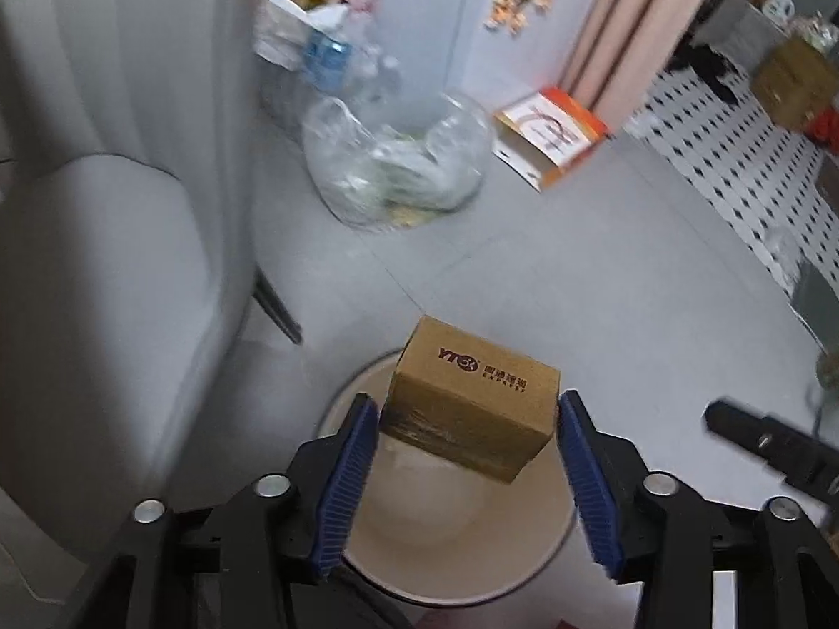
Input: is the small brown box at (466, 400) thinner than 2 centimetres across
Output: No
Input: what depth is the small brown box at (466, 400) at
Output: 11.3 centimetres
